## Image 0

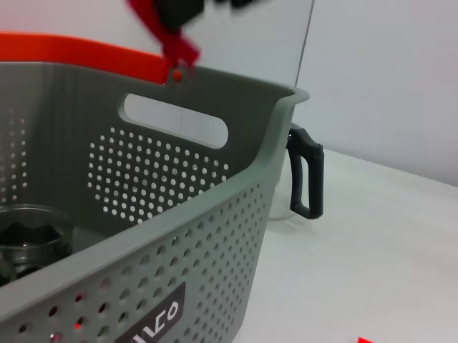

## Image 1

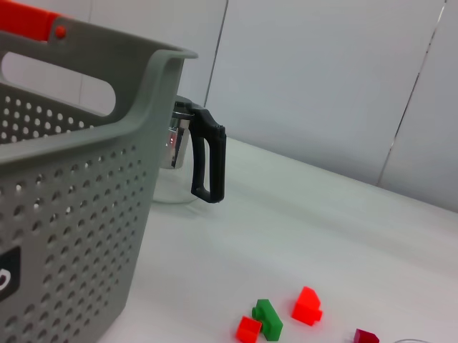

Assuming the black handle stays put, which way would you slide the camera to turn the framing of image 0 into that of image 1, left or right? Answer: Right.
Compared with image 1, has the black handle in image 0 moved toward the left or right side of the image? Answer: Right.
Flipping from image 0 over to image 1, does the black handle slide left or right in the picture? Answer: Left.
